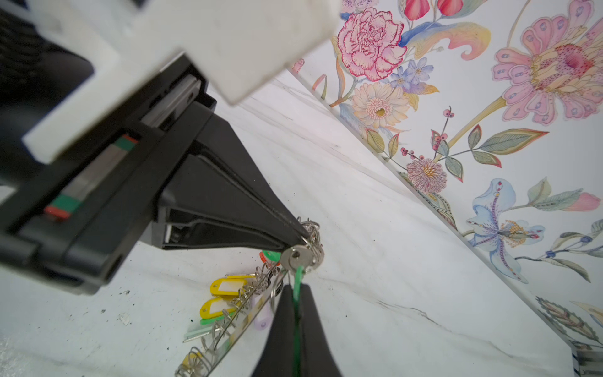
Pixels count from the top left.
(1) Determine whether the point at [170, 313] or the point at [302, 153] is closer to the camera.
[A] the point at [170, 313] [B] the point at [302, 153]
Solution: A
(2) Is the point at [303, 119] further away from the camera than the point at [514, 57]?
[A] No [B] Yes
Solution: B
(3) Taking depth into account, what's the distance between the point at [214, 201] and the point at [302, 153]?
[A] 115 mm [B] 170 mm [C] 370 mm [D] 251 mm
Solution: C
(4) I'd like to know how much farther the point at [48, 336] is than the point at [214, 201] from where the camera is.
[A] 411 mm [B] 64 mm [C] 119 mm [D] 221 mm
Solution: C
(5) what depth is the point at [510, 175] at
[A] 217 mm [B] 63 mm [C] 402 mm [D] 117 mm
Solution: C
